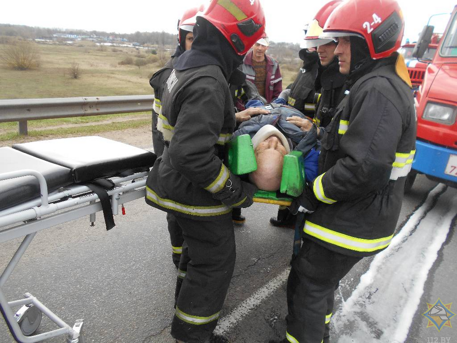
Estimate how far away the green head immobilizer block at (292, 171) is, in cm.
214.5
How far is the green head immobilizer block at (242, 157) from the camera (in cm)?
213.7
